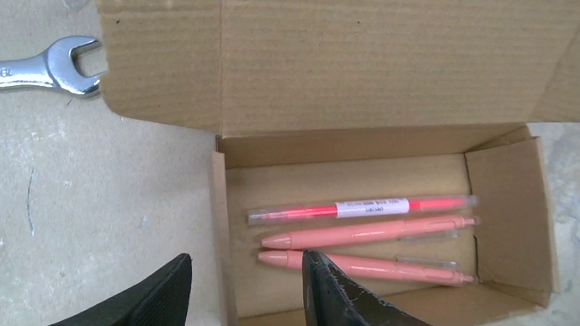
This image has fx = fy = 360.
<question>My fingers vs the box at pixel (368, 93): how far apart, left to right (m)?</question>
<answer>0.053 meters to the right</answer>
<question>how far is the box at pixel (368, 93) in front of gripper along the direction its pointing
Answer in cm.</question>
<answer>About 6.6 centimeters</answer>
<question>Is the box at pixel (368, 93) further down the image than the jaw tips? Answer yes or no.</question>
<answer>No</answer>
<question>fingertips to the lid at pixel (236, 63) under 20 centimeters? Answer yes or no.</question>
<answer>Yes</answer>
